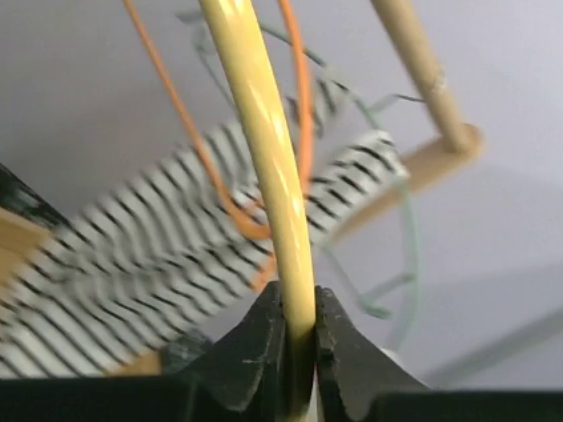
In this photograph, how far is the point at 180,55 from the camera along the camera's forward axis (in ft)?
2.35

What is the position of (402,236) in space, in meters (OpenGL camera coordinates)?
(0.218, -0.046, -0.923)

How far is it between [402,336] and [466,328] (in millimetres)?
148

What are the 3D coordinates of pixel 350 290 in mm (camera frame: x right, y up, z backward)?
(132, -152, -977)

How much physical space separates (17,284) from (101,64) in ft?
1.07

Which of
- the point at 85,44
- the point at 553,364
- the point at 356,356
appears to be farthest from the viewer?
the point at 553,364

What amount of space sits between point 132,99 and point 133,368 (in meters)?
0.38

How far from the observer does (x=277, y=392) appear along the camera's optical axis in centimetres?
8.9

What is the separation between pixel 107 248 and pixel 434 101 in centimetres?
36.5

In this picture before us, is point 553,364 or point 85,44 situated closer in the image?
point 85,44

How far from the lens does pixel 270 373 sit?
3.40 inches

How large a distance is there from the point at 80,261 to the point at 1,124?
0.34 meters

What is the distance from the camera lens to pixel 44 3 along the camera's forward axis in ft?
2.20

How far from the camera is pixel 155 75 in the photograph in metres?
0.73

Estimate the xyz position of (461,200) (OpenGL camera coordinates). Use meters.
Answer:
(0.314, 0.018, -0.891)

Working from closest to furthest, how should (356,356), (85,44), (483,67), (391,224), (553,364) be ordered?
(356,356) → (85,44) → (483,67) → (391,224) → (553,364)

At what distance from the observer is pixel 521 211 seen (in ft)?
3.00

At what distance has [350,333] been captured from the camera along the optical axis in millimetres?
105

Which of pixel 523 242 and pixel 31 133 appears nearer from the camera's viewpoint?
pixel 31 133

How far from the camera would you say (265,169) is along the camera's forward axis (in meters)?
0.10

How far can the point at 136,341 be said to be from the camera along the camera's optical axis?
55.2 cm

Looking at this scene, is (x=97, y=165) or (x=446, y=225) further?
(x=446, y=225)

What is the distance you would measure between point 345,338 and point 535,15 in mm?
779
